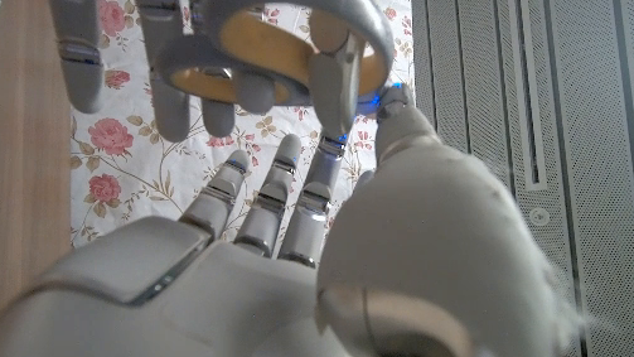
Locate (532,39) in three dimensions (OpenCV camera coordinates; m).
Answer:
(0.921, -0.544, 1.208)

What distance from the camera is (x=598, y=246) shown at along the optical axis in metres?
1.008

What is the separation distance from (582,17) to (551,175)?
1.826ft

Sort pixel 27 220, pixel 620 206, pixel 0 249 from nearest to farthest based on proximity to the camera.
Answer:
pixel 0 249
pixel 27 220
pixel 620 206

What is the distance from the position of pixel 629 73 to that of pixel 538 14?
1.334 ft

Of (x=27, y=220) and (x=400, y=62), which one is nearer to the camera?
(x=27, y=220)

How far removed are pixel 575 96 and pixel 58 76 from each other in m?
1.543

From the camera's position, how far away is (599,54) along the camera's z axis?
1.024 meters

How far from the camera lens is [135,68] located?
0.553 meters

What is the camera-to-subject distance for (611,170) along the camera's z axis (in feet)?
3.228

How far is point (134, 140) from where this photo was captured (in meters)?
0.543

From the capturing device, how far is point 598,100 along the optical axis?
1.023m

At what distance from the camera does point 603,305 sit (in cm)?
98.5

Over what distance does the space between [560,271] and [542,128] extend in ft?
1.802

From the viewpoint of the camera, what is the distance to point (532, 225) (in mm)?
1190

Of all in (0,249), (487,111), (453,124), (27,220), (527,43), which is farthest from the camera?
(453,124)

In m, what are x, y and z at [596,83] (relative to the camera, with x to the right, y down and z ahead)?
(1.029, -0.319, 1.028)

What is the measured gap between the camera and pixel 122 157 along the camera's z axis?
1.753 ft

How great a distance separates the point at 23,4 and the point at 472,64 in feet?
5.220

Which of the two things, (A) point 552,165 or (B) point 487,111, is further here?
(B) point 487,111

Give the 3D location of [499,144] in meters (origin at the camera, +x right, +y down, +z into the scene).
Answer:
(0.861, -0.146, 1.312)

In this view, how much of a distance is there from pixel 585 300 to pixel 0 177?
1595mm
